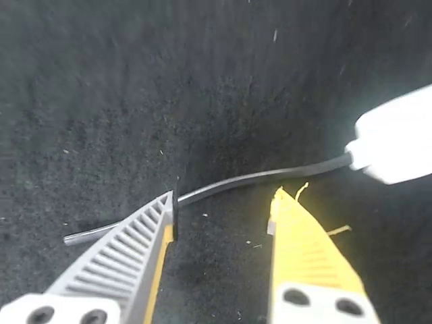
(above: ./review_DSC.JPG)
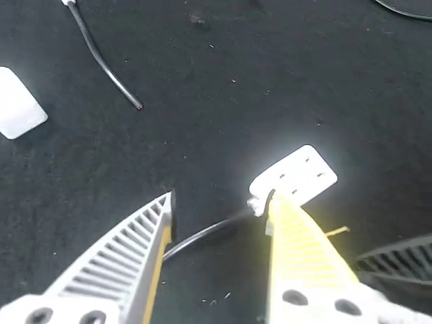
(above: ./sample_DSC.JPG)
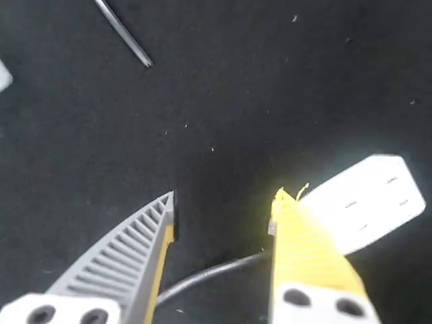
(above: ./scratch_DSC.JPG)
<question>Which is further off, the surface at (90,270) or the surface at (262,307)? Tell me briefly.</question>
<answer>The surface at (262,307) is the farther one.</answer>
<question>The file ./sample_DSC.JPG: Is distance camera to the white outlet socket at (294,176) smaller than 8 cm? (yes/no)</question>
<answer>no</answer>
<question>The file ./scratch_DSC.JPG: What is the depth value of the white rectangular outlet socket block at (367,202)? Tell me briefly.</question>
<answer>Around 13.4 cm.</answer>
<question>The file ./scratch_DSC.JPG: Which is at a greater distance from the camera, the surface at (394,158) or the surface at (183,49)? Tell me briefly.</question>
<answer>The surface at (183,49), I'd say.</answer>
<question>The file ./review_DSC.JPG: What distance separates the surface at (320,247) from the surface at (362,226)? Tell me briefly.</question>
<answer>~7.3 cm</answer>
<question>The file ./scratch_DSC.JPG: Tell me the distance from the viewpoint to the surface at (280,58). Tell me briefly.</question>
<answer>It's roughly 15.9 cm from the lens.</answer>
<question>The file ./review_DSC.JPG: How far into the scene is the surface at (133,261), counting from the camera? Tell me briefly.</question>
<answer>About 8.9 cm from the camera.</answer>
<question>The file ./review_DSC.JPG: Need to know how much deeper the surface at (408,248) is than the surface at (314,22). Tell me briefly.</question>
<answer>The surface at (408,248) sits 2.8 cm further back.</answer>
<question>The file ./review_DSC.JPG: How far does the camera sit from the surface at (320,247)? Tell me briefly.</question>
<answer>About 9.3 cm.</answer>
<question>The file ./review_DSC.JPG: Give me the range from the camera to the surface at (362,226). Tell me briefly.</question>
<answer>Maybe 15.2 cm.</answer>
